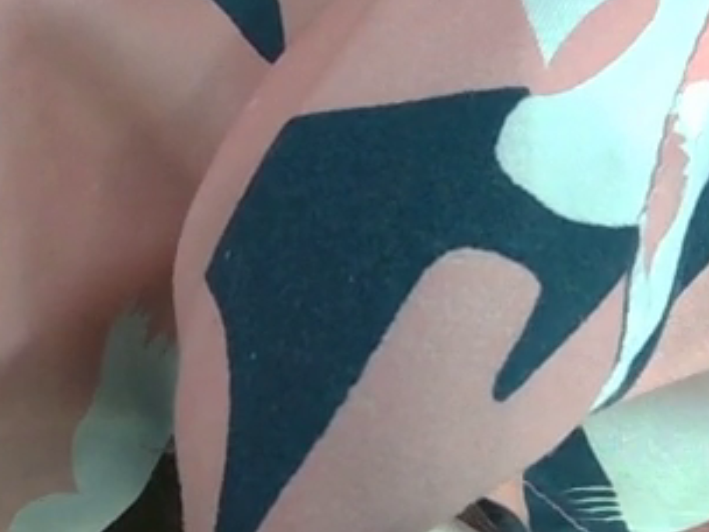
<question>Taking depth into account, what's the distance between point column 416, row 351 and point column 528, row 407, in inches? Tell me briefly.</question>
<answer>approx 0.6 inches</answer>
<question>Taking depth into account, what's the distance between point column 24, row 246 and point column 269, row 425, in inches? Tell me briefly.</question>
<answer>approx 2.4 inches</answer>
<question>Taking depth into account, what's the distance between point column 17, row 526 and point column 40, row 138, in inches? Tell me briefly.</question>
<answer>approx 2.1 inches</answer>
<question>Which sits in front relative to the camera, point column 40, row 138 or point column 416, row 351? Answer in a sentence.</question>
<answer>Point column 416, row 351 is nearer.</answer>
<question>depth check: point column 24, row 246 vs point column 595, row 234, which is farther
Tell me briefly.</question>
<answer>Looks like point column 24, row 246.</answer>
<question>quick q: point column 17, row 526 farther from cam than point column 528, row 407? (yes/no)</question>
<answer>yes</answer>
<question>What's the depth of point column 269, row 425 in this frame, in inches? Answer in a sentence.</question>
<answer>Point column 269, row 425 sits about 3.7 inches away.</answer>
